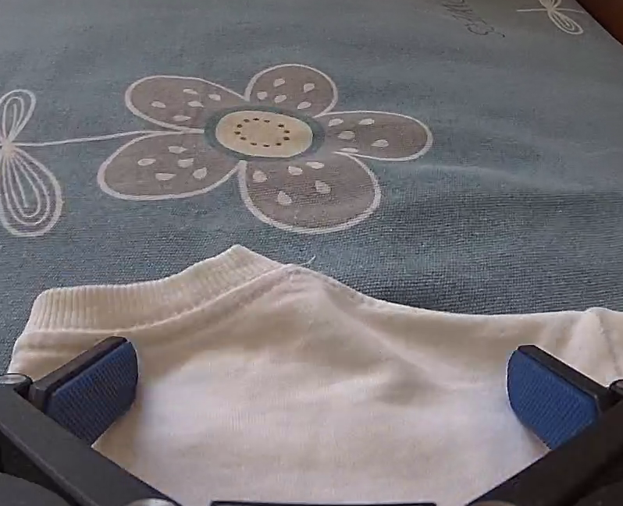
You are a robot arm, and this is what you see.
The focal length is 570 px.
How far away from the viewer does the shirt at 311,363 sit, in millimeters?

It's 149 millimeters away.

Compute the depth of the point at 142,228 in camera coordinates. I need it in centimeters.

22.4 centimeters from the camera.

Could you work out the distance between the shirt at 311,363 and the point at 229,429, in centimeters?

3.0 centimeters or so.

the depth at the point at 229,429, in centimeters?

It's 12.9 centimeters away.

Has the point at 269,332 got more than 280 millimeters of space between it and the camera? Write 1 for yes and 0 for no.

0

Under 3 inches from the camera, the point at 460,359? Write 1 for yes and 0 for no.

0

